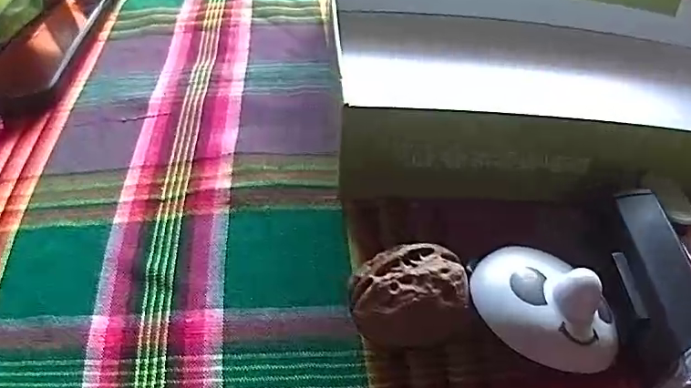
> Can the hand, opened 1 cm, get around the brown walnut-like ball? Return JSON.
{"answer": false}
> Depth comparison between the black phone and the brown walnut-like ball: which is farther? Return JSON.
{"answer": "black phone"}
